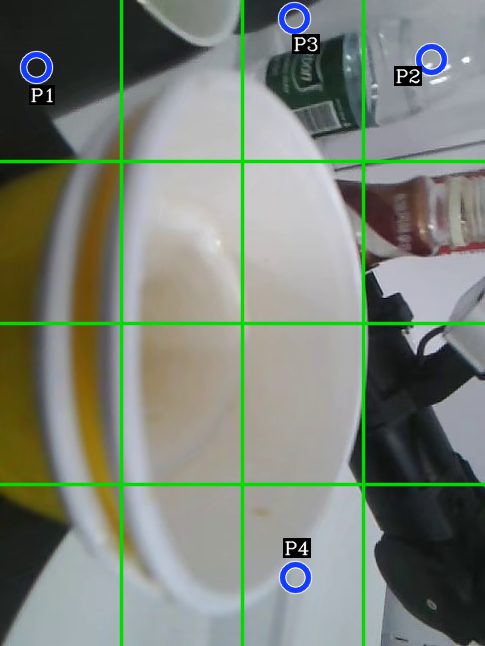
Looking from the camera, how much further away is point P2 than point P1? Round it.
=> by 16 cm
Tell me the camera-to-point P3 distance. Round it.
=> The depth is 39 cm.
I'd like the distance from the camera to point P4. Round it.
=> Estimated at 38 cm.
